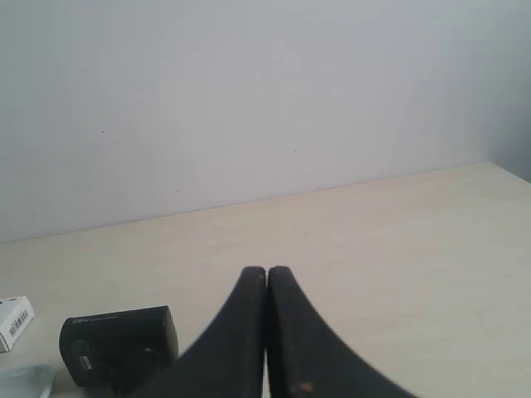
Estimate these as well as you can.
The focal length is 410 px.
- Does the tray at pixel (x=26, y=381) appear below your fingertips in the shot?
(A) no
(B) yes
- B
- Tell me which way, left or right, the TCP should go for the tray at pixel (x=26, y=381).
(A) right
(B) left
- B
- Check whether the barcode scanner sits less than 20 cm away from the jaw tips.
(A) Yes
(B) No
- B
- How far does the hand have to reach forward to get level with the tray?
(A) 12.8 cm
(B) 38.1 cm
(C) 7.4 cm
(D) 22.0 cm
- D
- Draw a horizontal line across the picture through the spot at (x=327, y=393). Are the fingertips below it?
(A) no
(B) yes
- A
